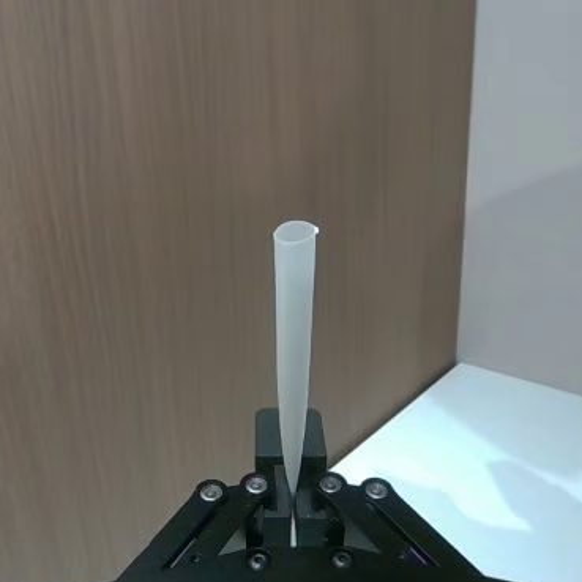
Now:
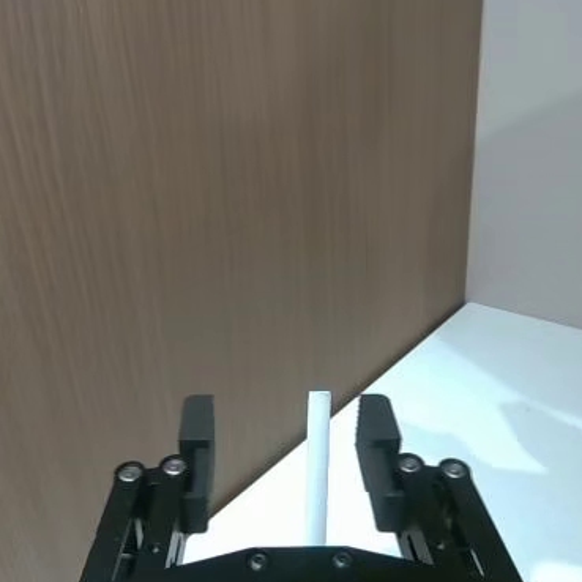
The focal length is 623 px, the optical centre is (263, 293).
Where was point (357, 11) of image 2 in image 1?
[356, 99]
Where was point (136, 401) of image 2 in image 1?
[146, 451]
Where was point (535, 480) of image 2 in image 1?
[519, 536]
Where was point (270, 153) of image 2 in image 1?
[275, 225]
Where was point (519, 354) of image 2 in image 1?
[507, 413]
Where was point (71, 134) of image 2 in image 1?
[101, 211]
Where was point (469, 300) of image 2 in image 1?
[460, 361]
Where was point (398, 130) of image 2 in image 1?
[393, 202]
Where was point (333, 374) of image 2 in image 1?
[329, 429]
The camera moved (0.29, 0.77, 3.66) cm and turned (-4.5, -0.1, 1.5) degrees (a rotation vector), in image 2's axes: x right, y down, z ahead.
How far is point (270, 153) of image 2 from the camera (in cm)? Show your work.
Same point in image 1: (275, 225)
Lens distortion: small
With the camera's turn undone = (275, 225) rotated by (4.5, 0.1, -1.5) degrees = (274, 175)
Parallax in y = 175 - 153 = 22 px
Pixels from centre = 175 - 293 = -118 px
Depth = (focal length × move down - pixels from centre × move ahead) / parallax = (623 × 0.77 - (-118) × 3.66) / 22 = (479.71 - (-431.88)) / 22 = 911.59 / 22 = 41.4 cm
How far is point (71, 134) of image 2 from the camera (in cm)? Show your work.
Same point in image 1: (101, 211)
Lens distortion: small
With the camera's turn undone = (101, 211) rotated by (4.5, 0.1, -1.5) degrees = (97, 165)
Parallax in y = 165 - 134 = 31 px
Pixels from centre = 165 - 293 = -128 px
Depth = (focal length × move down - pixels from centre × move ahead) / parallax = (623 × 0.77 - (-128) × 3.66) / 31 = (479.71 - (-468.48)) / 31 = 948.19 / 31 = 30.6 cm
